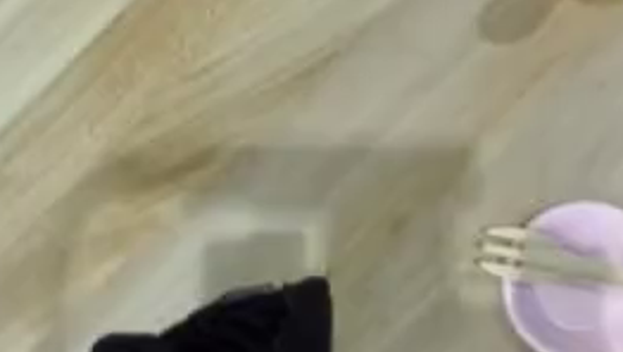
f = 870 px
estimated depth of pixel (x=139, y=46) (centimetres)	43.9
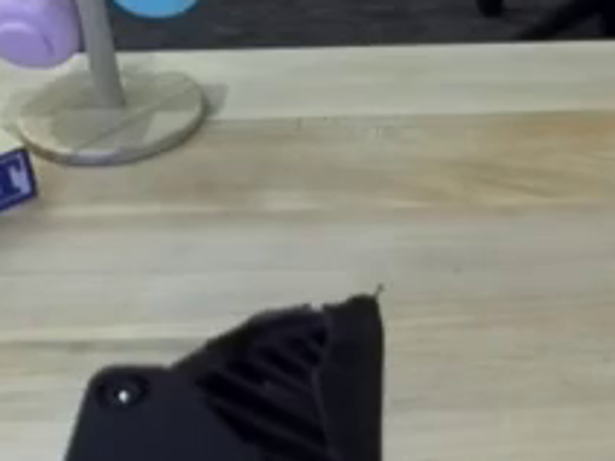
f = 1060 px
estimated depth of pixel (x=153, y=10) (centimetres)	55.0
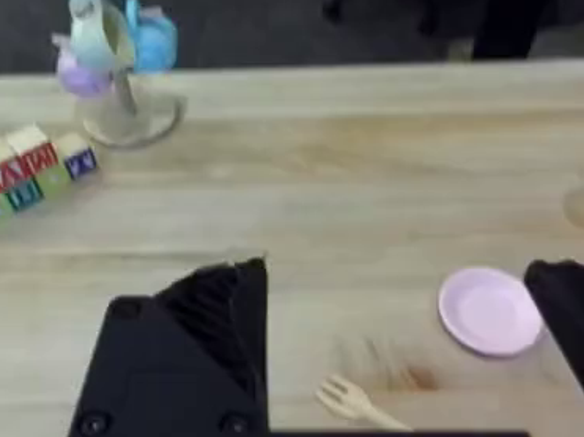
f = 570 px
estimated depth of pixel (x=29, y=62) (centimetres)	218.6
